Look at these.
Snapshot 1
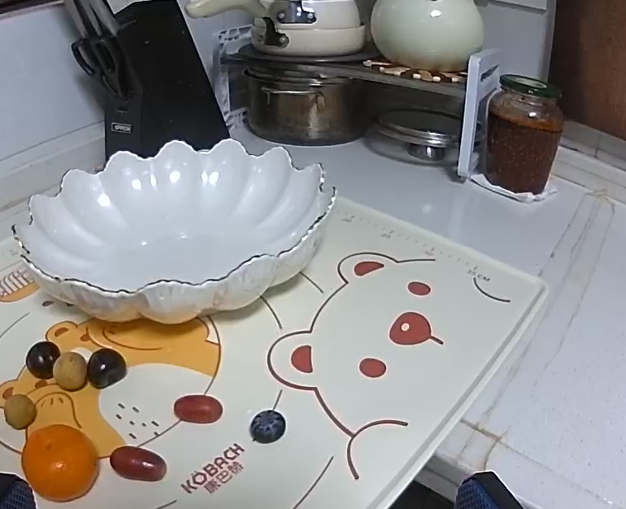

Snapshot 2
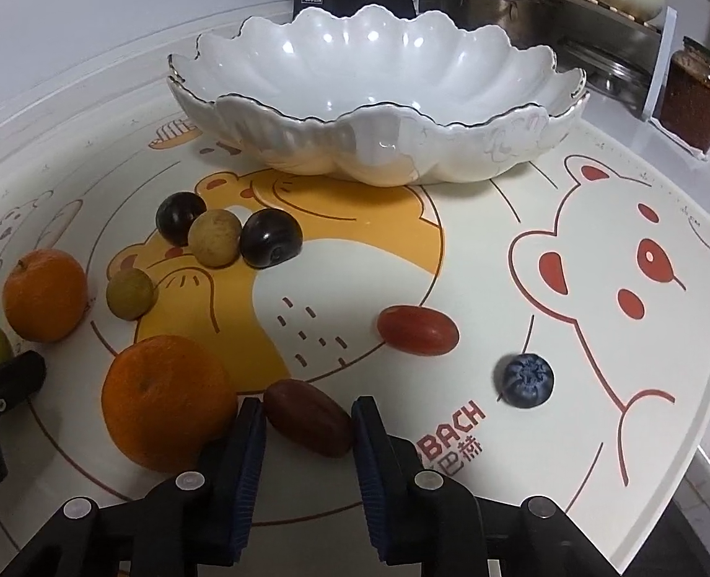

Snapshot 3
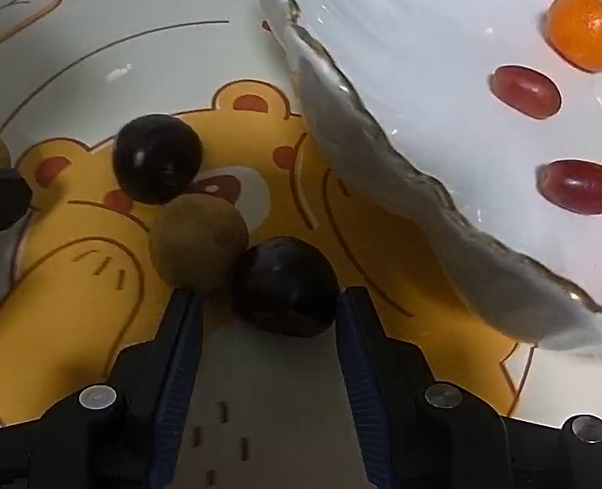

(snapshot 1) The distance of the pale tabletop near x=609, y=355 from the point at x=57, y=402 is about 439 millimetres.
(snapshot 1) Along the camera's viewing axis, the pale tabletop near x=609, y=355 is 377 millimetres out.
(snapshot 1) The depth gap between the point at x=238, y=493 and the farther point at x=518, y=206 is 349 millimetres.
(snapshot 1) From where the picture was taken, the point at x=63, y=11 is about 567 millimetres away.
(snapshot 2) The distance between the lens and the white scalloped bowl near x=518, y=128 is 144 millimetres.
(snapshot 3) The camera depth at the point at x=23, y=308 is 125 millimetres.
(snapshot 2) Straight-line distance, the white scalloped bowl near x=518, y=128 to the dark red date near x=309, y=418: 141 millimetres.
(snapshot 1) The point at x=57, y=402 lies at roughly 311 millimetres from the camera.
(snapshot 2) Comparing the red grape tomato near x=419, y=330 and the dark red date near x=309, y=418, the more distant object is the red grape tomato.
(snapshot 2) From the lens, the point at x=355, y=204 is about 205 millimetres away.
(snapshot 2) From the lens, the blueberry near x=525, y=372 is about 127 millimetres away.
